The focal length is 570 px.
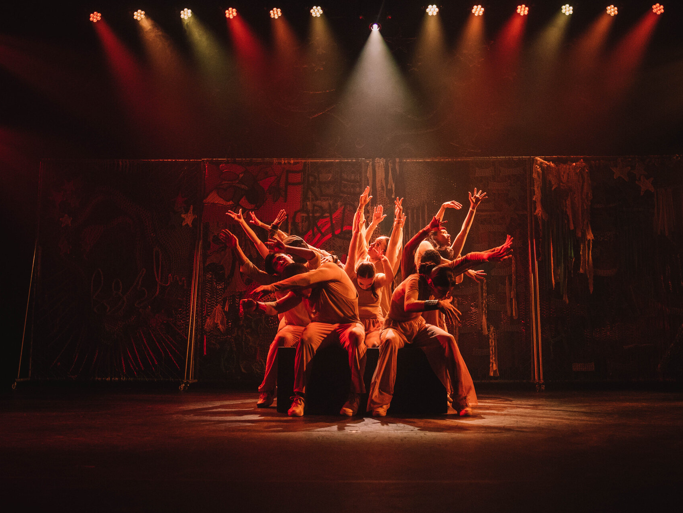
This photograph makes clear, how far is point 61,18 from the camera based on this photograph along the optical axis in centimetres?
699

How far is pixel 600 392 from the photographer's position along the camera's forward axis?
5930mm

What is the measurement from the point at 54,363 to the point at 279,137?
366 cm

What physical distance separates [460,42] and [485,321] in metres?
3.36

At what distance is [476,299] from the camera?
6.30m

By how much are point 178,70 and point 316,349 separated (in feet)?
14.2

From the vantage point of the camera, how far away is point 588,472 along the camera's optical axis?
2.38m

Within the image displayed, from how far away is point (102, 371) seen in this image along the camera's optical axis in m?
6.54

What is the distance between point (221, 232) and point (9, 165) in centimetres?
322

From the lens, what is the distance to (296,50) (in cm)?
692

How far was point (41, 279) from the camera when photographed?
6734 millimetres

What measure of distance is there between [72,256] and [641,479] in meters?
6.30

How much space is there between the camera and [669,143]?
6.68 metres

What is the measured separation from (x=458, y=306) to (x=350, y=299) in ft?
6.51

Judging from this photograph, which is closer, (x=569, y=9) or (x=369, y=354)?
(x=369, y=354)

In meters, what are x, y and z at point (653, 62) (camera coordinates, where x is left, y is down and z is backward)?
(-3.78, -2.35, -6.58)

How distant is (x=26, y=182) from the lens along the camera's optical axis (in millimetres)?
7384

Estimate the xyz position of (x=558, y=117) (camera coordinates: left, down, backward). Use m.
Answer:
(-2.69, -1.71, -6.79)

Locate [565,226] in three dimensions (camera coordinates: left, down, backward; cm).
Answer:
(-259, -35, -637)

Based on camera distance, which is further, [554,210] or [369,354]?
[554,210]

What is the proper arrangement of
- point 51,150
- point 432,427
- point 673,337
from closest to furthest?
point 432,427, point 673,337, point 51,150

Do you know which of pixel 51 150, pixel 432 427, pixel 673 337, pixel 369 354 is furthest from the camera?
pixel 51 150

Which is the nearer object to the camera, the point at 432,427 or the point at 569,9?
the point at 432,427
